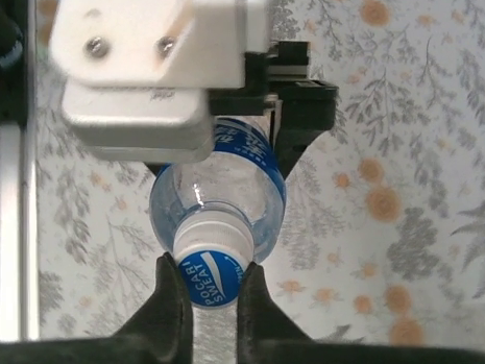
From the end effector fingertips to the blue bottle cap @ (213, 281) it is 27 millimetres.
